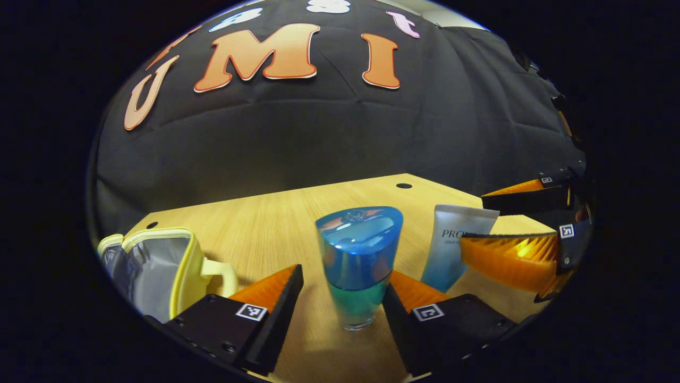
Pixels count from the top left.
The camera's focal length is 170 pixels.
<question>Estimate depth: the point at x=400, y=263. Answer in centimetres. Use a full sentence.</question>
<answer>Measured from the camera, the point at x=400, y=263 is 23cm away.</answer>
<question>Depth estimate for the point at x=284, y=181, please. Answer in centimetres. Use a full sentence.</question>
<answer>The camera sees the point at x=284, y=181 at a depth of 54cm.</answer>
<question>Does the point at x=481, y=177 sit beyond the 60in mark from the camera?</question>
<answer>No.</answer>
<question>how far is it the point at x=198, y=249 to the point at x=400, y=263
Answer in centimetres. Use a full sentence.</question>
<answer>The distance separating the point at x=198, y=249 and the point at x=400, y=263 is roughly 30cm.</answer>
